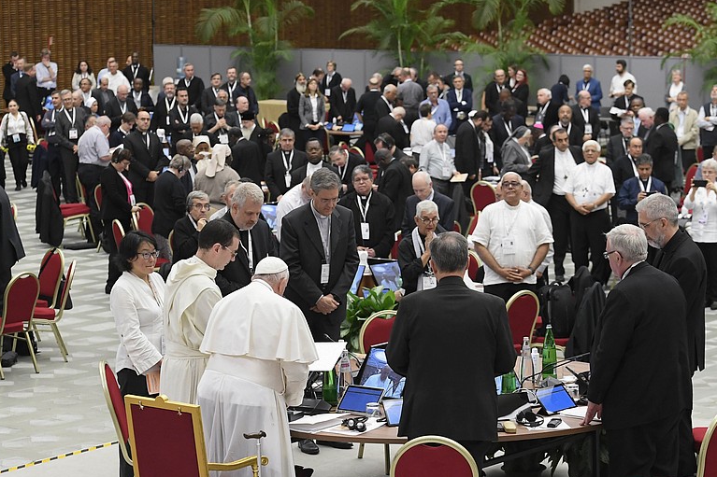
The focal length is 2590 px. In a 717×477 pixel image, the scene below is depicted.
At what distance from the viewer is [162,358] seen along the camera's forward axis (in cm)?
1322

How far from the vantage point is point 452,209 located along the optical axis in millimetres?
20109

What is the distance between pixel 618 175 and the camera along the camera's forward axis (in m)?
25.8

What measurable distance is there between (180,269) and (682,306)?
7.73ft

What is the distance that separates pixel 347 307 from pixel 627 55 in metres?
32.6

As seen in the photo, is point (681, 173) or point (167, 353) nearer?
point (167, 353)

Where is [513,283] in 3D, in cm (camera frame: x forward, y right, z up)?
(1869, 112, -32)

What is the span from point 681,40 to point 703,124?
14342 mm

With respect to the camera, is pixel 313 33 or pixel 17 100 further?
pixel 313 33

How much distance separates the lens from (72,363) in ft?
68.9

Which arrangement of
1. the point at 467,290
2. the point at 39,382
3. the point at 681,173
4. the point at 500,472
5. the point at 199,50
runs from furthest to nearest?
the point at 199,50
the point at 681,173
the point at 39,382
the point at 500,472
the point at 467,290

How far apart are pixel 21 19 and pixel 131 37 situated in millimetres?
3851

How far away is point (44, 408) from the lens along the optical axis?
60.4 ft

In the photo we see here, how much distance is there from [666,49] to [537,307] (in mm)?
34731

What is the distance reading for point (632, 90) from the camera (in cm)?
3850

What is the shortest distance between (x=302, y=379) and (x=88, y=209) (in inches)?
766

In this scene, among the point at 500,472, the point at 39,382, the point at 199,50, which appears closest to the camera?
the point at 500,472

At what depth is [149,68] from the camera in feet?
175

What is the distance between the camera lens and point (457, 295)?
1100cm

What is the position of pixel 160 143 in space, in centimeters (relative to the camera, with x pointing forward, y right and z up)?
(3025, -232, 111)

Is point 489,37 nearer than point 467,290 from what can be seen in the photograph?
No

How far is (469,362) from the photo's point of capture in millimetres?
10925

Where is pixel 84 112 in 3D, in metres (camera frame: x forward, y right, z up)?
(34.65, -3.67, 1.69)
